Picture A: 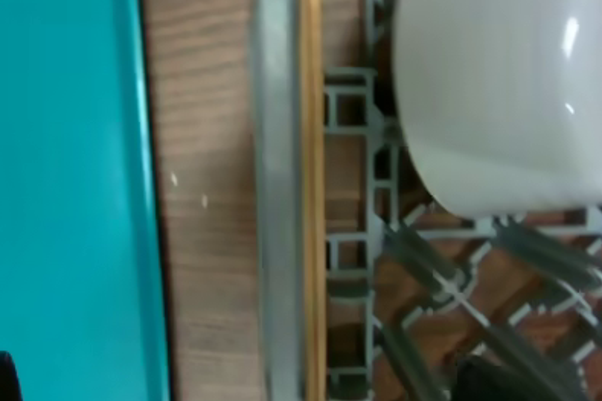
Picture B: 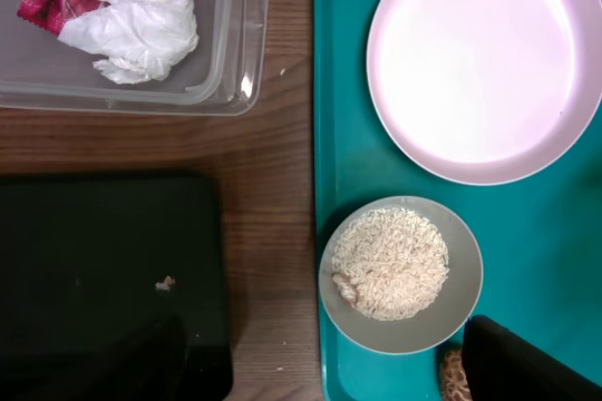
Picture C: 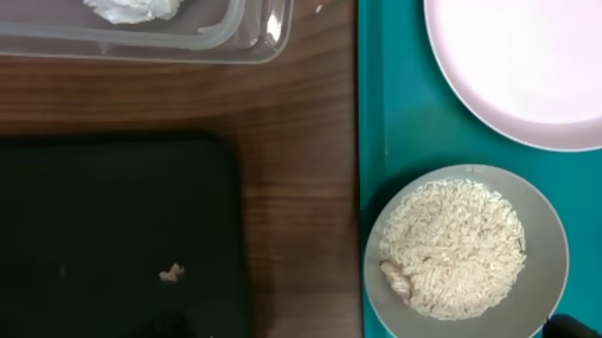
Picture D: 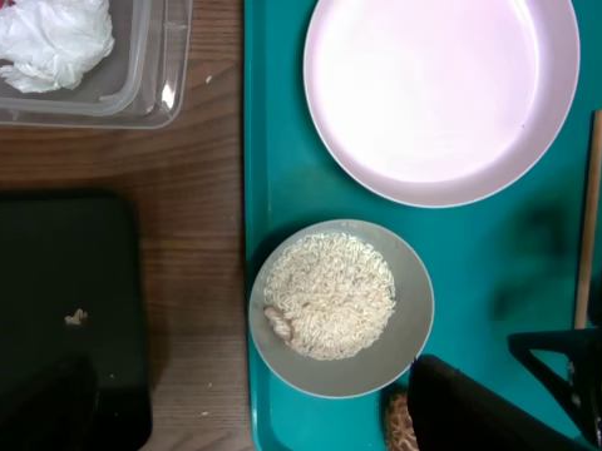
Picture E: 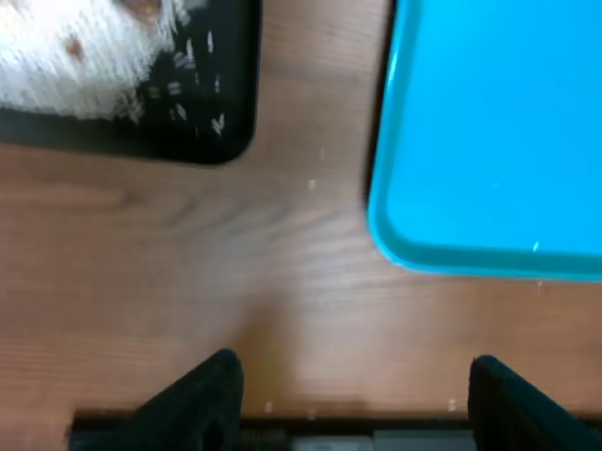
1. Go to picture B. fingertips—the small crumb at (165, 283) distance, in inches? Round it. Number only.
10
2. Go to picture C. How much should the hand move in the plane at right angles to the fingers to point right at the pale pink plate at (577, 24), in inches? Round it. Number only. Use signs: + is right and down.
+5, -1
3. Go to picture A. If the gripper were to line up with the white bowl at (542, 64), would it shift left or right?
right
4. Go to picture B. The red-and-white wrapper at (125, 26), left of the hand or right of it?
left
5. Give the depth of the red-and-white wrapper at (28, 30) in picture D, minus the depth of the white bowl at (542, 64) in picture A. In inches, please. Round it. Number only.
4
